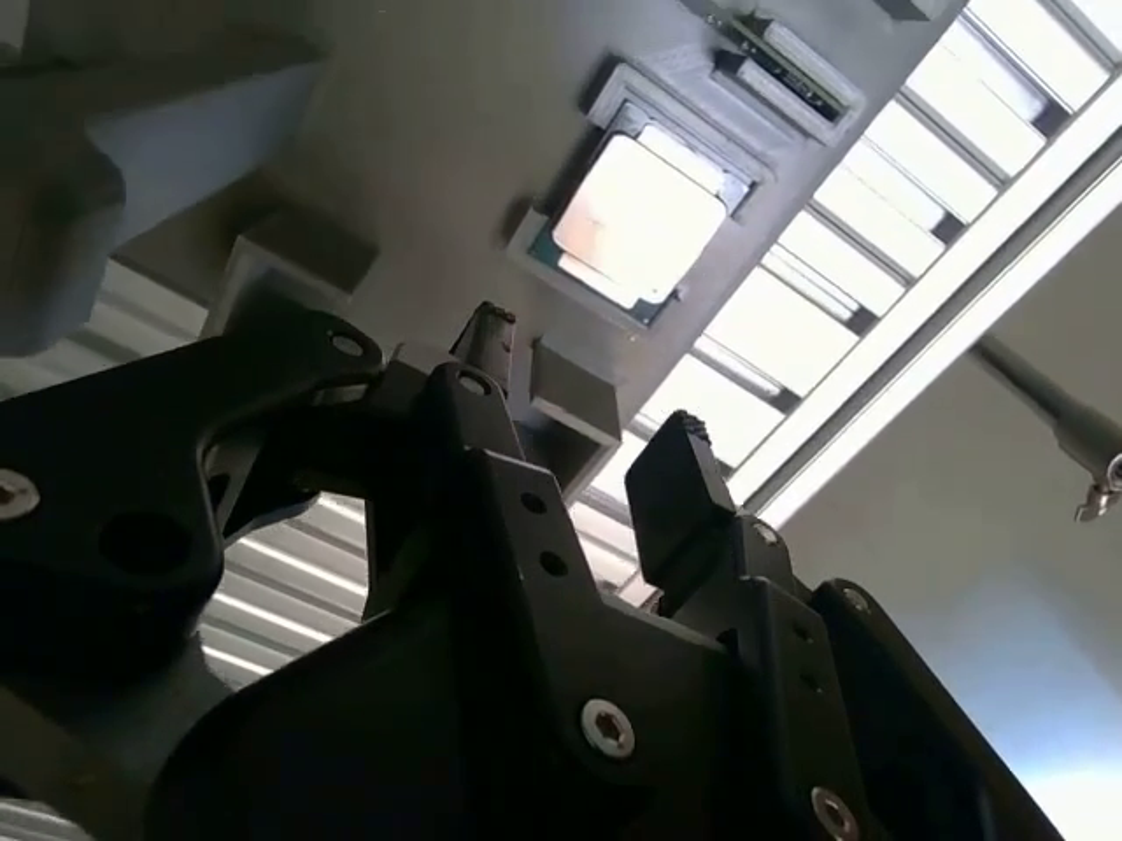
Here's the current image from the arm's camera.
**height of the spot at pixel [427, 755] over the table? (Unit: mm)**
186 millimetres

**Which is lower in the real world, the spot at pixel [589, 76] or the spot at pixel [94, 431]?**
the spot at pixel [589, 76]

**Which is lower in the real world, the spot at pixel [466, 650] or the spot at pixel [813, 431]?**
the spot at pixel [813, 431]

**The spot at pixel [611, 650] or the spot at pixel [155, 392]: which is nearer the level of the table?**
the spot at pixel [155, 392]

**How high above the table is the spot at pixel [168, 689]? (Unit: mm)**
182 millimetres

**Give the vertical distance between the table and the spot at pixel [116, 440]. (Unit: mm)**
162 millimetres

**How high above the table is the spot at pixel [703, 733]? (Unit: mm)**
179 millimetres

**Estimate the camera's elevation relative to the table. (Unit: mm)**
222 millimetres

